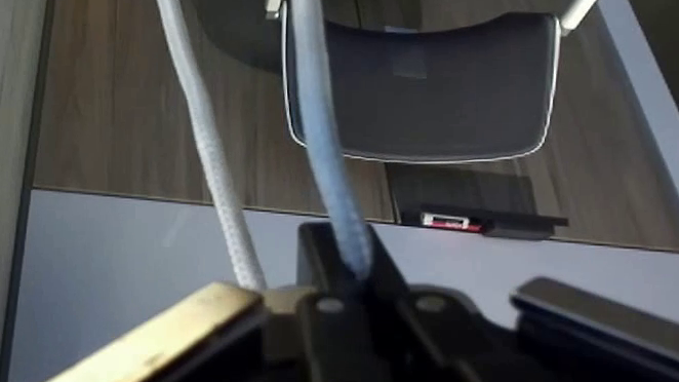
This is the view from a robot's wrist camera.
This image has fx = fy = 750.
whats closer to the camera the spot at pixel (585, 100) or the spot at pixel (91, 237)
spot at pixel (91, 237)
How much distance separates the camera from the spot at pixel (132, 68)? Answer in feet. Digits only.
4.5
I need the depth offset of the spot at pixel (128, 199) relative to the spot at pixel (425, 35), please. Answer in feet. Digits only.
-0.7
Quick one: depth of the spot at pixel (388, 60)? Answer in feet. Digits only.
4.7
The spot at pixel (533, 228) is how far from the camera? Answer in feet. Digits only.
4.8
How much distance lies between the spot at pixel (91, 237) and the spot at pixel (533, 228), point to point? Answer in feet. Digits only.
2.7
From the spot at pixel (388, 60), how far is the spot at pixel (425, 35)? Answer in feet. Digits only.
0.4
